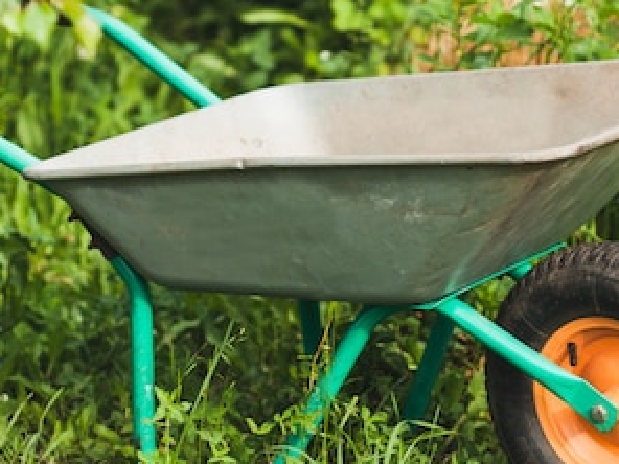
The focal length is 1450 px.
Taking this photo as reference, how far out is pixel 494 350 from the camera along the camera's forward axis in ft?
7.93

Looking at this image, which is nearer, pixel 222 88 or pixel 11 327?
pixel 11 327

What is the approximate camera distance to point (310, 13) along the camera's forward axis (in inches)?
181

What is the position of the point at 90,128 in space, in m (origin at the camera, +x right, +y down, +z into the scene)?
(-0.63, -0.30, 4.25)

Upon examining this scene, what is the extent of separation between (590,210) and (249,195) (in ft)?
2.13

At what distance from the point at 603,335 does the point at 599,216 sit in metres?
0.73

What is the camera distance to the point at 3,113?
4.29 m

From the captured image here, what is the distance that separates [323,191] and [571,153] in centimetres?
40

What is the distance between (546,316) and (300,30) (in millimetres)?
2440

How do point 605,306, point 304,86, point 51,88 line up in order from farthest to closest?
point 51,88 > point 304,86 > point 605,306

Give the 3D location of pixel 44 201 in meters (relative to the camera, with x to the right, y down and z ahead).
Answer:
(-0.70, -0.08, 3.92)

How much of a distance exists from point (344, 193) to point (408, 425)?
71cm

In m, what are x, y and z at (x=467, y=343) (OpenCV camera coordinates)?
(0.34, 0.24, 3.10)

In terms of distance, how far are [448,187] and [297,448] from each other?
626 mm

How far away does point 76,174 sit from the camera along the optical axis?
93.1 inches

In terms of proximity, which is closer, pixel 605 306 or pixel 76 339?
pixel 605 306

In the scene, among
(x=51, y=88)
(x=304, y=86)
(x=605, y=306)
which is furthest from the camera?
(x=51, y=88)

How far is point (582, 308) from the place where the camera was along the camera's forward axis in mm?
2435

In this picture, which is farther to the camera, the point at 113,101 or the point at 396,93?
the point at 113,101

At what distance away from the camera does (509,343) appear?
7.86 feet

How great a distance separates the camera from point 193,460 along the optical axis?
8.84ft

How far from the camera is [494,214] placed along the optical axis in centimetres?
219

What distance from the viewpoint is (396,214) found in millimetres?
2228
